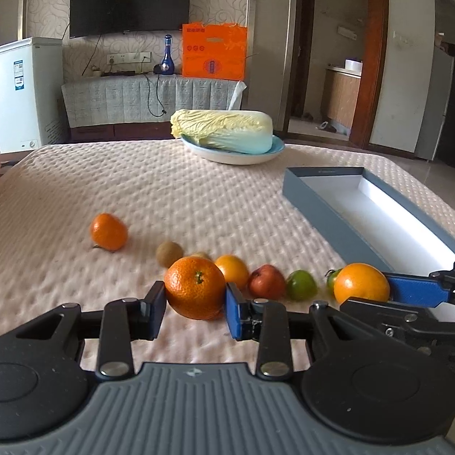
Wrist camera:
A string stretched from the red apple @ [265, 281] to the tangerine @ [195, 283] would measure 0.095 metres.
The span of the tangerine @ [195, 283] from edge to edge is 0.033 metres.
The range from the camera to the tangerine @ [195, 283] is 0.142 metres.
